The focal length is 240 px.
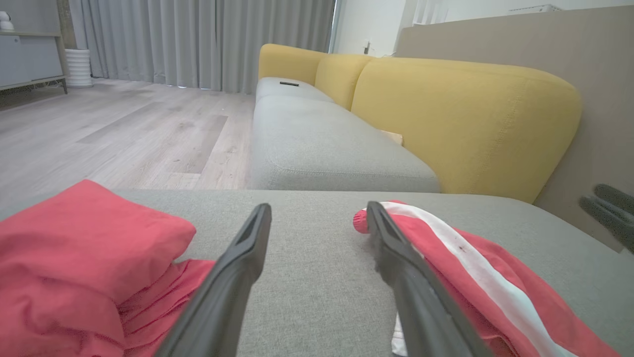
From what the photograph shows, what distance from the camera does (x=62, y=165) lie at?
1052mm

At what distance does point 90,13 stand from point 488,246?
13.697 ft

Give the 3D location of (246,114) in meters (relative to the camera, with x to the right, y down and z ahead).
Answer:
(-0.684, -0.730, 2.364)

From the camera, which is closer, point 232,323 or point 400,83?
point 232,323

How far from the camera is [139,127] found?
5.306 ft

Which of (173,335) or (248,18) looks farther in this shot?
(248,18)

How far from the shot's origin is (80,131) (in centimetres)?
141.5

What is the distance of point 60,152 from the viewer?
1.15 meters

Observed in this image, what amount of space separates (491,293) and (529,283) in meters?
0.07

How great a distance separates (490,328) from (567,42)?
102.2 centimetres

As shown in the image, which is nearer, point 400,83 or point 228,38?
point 400,83

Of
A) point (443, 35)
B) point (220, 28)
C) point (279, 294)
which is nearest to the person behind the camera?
point (279, 294)

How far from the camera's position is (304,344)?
19.8 cm

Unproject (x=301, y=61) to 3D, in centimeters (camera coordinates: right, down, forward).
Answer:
(-16.5, -136.4, 257.0)

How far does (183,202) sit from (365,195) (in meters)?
0.31

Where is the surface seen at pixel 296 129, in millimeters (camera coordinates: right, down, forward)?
(-69, -208, 838)

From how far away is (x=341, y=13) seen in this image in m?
2.89

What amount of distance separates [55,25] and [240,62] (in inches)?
72.60

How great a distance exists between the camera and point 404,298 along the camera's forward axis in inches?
2.84

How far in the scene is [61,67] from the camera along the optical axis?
198.1 centimetres

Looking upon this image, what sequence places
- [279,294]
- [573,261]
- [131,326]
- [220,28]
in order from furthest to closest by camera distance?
[220,28], [573,261], [279,294], [131,326]

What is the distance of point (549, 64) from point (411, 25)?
112.3 centimetres

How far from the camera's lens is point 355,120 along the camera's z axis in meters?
1.15
